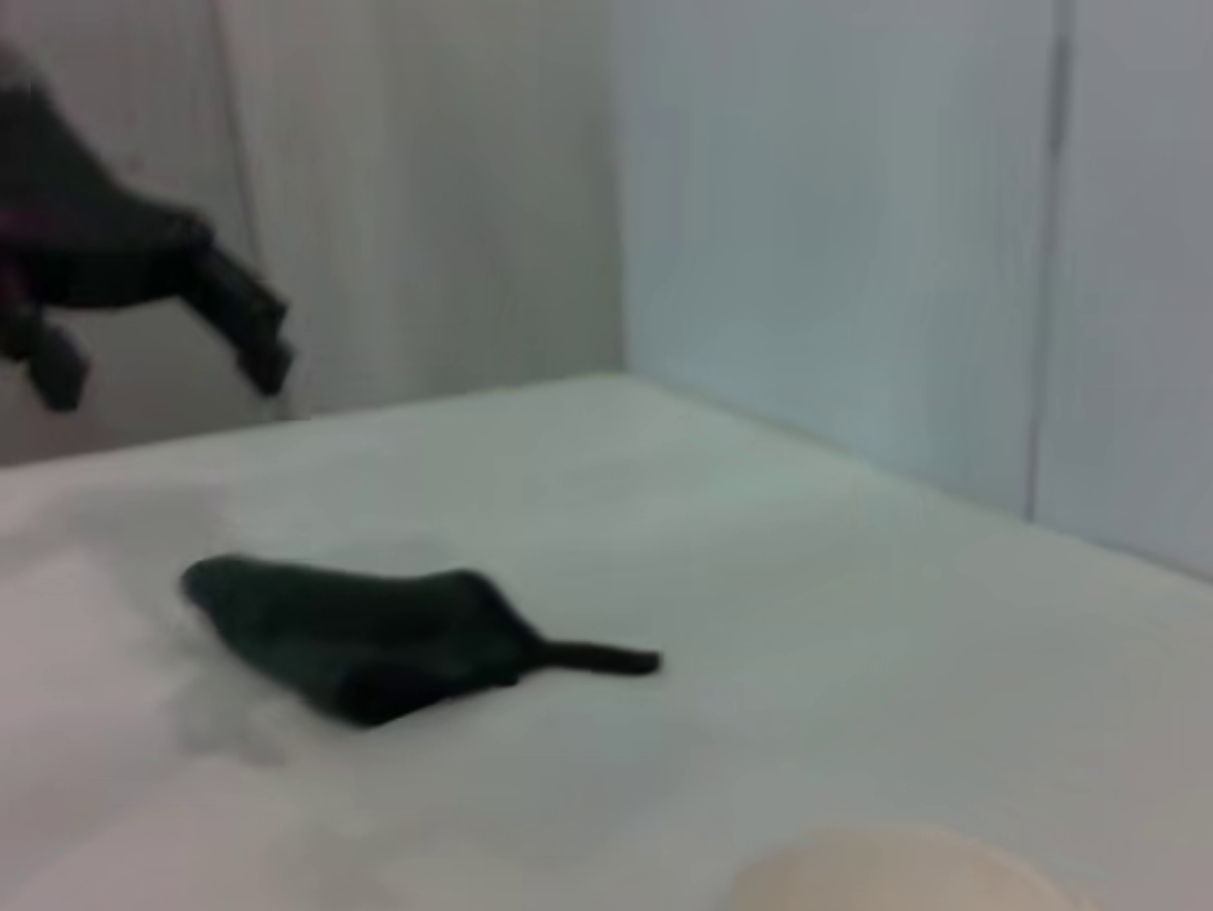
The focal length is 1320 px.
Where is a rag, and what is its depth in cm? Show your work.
Location: (366, 636)
Endpoints: (220, 635), (659, 664)
Size in pixels = sqrt((659 - 220)^2 + (664 - 635)^2) = 440 px
True size ≈ 16.7 cm
Depth = focal length * true size / size in pixels = 1320 * 16.7 / 440 = 50.1 cm
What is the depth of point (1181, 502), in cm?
57.9
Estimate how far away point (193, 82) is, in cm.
134.2
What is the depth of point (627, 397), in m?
0.877
